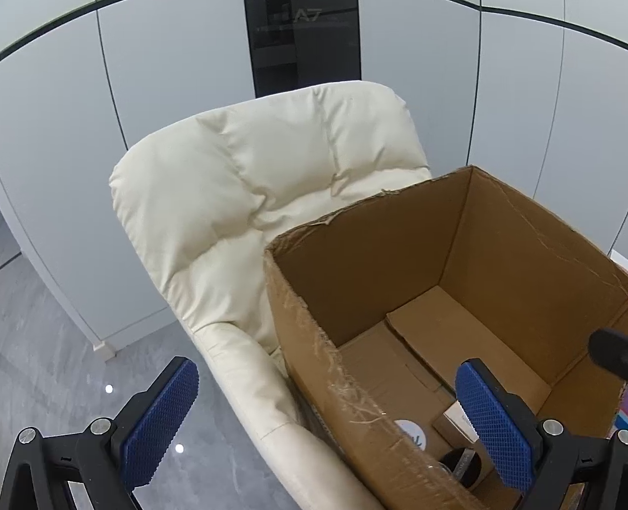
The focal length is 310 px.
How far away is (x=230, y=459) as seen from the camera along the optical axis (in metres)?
0.652

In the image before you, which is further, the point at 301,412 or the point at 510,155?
the point at 510,155

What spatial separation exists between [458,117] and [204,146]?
1318 mm

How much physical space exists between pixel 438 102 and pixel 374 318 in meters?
1.141

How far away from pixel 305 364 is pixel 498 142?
1.518 m

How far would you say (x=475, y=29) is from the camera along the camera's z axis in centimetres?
99.2

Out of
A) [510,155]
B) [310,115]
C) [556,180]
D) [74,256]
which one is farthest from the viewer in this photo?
[510,155]

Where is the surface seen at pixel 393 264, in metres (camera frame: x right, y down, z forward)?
(0.096, 0.011, 0.364)

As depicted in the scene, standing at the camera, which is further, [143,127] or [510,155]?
[510,155]

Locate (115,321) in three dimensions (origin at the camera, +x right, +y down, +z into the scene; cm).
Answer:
(-67.9, 21.6, 87.0)

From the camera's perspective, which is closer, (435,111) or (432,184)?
(432,184)

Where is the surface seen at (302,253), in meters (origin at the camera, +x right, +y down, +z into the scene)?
(-0.010, -0.001, 0.266)

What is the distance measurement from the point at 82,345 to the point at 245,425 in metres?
1.123

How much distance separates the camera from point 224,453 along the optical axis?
0.668m

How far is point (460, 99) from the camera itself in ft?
3.931

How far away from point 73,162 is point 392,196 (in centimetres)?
76.2

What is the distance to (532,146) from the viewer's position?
3.580 feet

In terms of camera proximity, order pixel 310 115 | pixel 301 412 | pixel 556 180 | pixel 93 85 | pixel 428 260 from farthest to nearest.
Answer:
pixel 556 180 > pixel 93 85 > pixel 310 115 > pixel 428 260 > pixel 301 412

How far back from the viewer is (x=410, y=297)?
44.5cm

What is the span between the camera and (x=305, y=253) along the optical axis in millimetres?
268

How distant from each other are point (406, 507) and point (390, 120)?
0.526 metres

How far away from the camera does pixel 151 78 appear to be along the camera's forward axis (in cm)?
59.0

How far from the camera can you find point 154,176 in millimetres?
319
